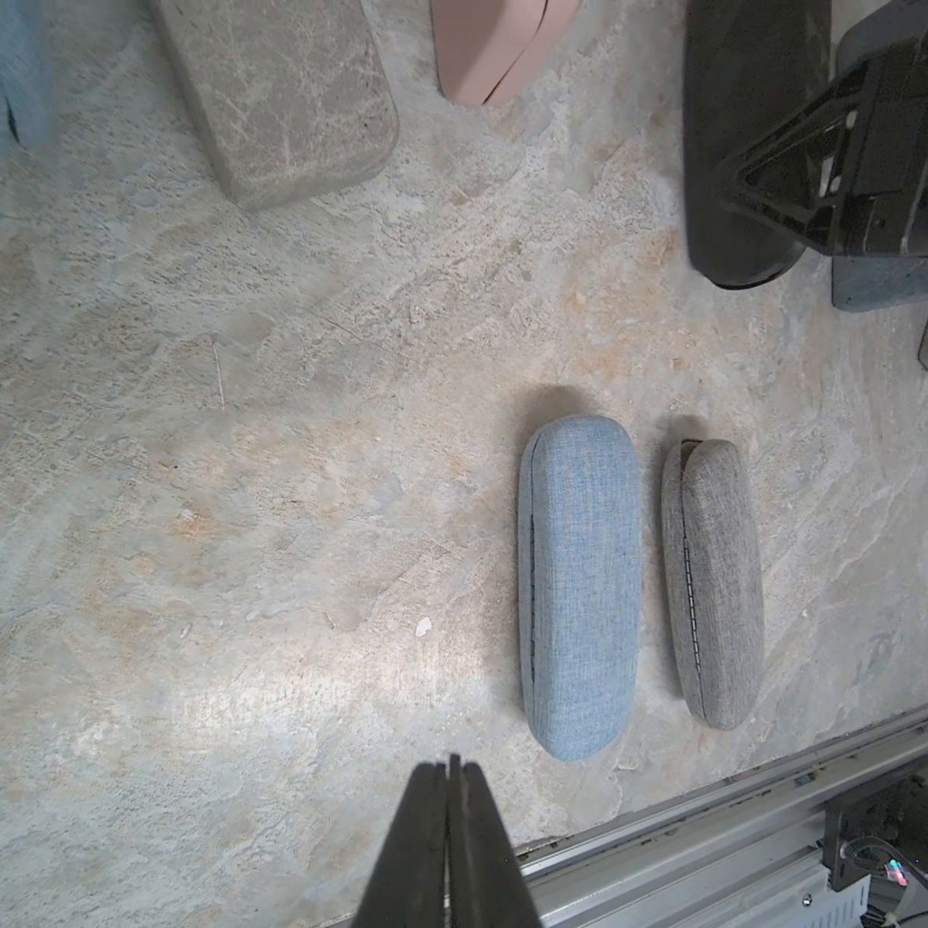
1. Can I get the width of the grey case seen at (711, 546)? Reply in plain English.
Best guess: 0.055 m.
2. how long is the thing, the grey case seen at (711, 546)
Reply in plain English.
0.155 m, roughly.
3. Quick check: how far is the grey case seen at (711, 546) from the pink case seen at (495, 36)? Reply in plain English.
It's about 0.231 m.
